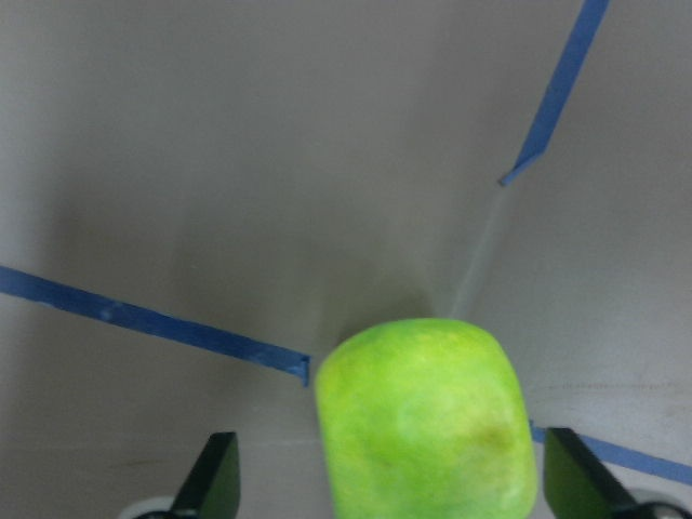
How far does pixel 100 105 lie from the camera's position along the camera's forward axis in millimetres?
179

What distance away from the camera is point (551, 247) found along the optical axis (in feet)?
0.709

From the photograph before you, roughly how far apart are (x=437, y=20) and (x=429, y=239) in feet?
0.276

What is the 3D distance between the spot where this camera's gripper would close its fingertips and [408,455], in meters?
0.014

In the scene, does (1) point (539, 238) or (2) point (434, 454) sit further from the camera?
(1) point (539, 238)

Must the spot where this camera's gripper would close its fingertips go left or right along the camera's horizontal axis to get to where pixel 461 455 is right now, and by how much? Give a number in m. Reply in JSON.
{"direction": "right", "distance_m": 0.025}

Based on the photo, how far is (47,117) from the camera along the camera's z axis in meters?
0.177

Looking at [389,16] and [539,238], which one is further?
[539,238]

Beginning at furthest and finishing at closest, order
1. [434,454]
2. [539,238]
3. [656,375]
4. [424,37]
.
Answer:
[656,375] > [539,238] > [424,37] > [434,454]

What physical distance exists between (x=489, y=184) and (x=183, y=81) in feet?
0.409

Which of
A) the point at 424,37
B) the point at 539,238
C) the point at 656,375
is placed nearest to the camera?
the point at 424,37

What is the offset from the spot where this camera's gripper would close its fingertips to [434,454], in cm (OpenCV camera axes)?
(1.6, 0.7, 0.8)

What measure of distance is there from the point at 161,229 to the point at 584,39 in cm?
18.2

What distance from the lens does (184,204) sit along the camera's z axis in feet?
0.625

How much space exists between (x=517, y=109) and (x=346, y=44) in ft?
0.238

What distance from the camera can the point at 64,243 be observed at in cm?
18.8

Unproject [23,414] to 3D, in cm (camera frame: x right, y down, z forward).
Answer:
(-13.1, 6.1, 20.0)

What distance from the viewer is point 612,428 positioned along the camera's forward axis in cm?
24.2

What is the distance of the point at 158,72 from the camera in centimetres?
17.9

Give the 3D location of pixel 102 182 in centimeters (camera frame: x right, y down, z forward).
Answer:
(-9.1, -2.9, 18.5)

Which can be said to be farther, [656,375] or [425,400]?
[656,375]

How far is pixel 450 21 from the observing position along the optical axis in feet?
0.621

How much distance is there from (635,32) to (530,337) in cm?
13.3

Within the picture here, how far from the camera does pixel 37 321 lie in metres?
0.193

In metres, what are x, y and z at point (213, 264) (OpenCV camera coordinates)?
(-0.053, 0.001, 0.197)

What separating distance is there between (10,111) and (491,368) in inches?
7.59

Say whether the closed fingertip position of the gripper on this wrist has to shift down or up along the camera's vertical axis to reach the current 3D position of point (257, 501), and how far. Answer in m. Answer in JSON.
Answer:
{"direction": "down", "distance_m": 0.050}
